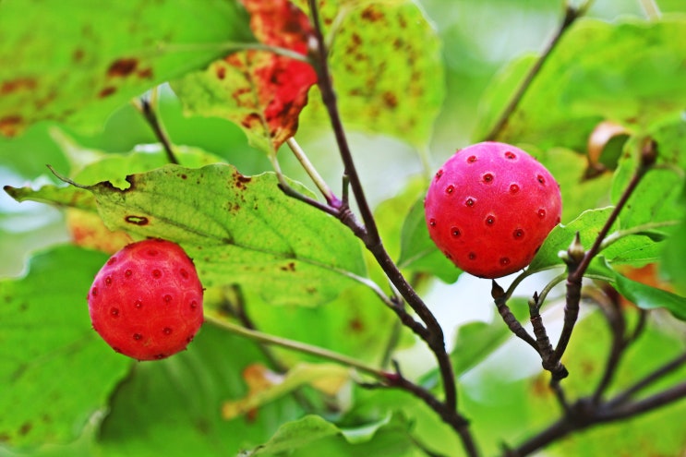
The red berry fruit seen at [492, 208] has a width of 2.0 centimeters.
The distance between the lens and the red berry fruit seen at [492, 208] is 18.2 centimeters.
